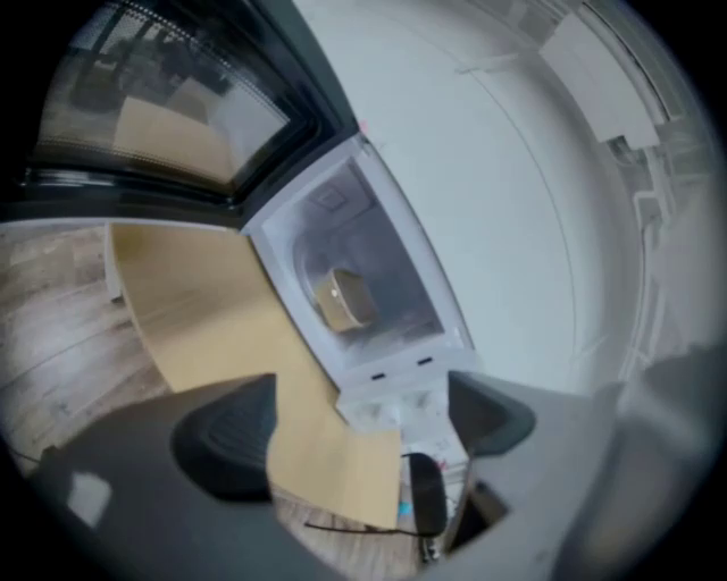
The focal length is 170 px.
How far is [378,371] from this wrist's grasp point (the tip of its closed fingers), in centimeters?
15.8

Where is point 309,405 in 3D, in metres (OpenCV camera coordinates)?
(-0.083, 0.174, 0.222)

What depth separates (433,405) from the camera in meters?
0.205

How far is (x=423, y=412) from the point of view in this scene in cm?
21.8

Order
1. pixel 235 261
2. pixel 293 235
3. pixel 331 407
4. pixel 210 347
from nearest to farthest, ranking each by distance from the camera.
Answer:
1. pixel 210 347
2. pixel 235 261
3. pixel 331 407
4. pixel 293 235

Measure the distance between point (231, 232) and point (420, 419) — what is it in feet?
1.384

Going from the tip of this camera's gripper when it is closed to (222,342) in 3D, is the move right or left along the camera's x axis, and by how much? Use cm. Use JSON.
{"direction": "left", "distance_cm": 17.0}

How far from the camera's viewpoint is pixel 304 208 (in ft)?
0.904

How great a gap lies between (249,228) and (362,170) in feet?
0.642

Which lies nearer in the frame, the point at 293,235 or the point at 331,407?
the point at 331,407

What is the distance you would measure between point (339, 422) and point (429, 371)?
182 millimetres

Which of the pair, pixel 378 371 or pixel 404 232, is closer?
pixel 404 232

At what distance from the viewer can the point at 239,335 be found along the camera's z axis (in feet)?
0.593

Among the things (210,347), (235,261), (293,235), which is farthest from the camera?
(293,235)

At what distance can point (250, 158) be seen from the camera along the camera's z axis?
0.478 feet

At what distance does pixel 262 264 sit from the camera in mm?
271

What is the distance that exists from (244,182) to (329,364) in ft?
0.968

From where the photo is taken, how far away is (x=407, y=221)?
0.655 ft

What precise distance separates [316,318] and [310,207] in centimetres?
20.1

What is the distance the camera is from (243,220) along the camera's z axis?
0.719 feet

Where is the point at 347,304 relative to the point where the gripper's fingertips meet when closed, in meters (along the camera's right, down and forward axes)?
(-0.036, -0.030, 0.158)

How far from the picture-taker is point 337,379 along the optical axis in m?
0.268

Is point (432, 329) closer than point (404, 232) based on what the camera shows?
No

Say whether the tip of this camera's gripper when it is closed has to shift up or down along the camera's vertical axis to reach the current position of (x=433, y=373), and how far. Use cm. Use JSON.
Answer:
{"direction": "down", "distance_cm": 6.2}

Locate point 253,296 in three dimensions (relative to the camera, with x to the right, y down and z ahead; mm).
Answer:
(-164, 10, 227)

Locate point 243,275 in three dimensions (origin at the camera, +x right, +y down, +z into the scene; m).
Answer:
(-0.182, -0.022, 0.225)

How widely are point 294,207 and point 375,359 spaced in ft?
0.893
